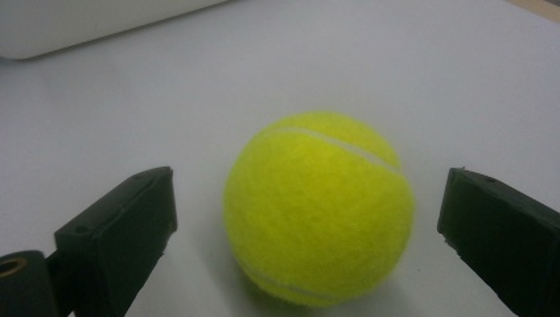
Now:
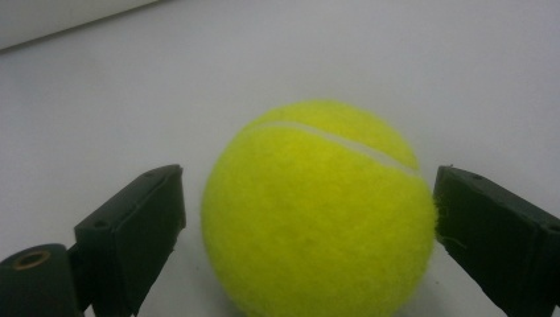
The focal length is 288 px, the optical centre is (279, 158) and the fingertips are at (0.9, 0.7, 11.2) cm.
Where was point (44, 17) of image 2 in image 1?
[73, 30]
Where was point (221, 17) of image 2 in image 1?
[231, 32]
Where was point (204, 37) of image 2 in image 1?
[216, 50]
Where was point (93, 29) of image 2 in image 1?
[114, 40]
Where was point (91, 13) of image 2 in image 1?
[115, 27]
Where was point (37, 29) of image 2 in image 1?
[66, 40]
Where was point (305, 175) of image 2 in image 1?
[312, 168]
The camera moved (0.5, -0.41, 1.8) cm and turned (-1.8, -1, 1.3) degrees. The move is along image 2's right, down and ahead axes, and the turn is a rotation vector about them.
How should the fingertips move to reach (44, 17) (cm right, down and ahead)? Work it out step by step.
In image 1: (73, 30)
Lens distortion: small
With the camera's turn undone = (73, 30) rotated by (1.8, 1, -1.3) degrees = (75, 25)
Disparity in x = 75 - 44 = 31 px
Pixels from centre = 75 - 279 = -204 px
Depth = (focal length · move right - pixels from centre · move ahead) / disparity = (288 · 0.5 - (-204) · 1.8) / 31 = (144 - (-367.2)) / 31 = 511.2 / 31 = 16.5 cm
Right of the camera = (x - centre x) · depth / focal length = (44 - 279) · 16.5 / 288 = -13.5 cm
Down from the camera = (y - centre y) · depth / focal length = (17 - 158) · 16.5 / 288 = -8.1 cm
Offset = (right, down, depth) - fingertips = (-13.5, -8.1, 16.5) - (0.9, 0.7, 11.2) = (-14.4, -8.8, 5.3) cm
Between the fingers? no
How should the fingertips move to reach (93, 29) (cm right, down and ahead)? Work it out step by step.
In image 1: (114, 40)
Lens distortion: small
With the camera's turn undone = (114, 40) rotated by (1.8, 1, -1.3) degrees = (116, 34)
Disparity in x = 116 - 93 = 23 px
Pixels from centre = 116 - 279 = -163 px
Depth = (focal length · move right - pixels from centre · move ahead) / disparity = (288 · 0.5 - (-163) · 1.8) / 23 = (144 - (-293.4)) / 23 = 437.4 / 23 = 19.0 cm
Right of the camera ≈ -12.4 cm
Down from the camera ≈ -8.6 cm
Offset = (right, down, depth) - fingertips = (-12.4, -8.6, 19.0) - (0.9, 0.7, 11.2) = (-13.3, -9.3, 7.8) cm
Between the fingers? no
